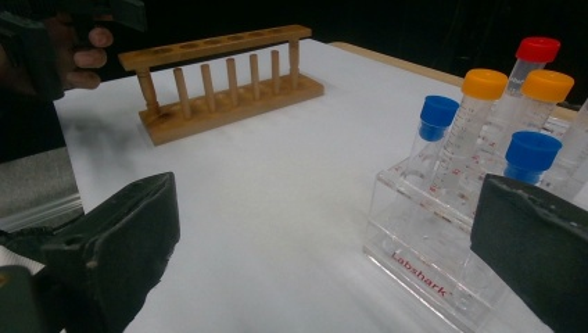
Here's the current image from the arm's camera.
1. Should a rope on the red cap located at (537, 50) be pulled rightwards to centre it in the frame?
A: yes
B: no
B
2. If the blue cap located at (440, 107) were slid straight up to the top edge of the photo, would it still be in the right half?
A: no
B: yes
B
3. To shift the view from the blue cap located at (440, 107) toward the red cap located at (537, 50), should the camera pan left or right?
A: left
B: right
B
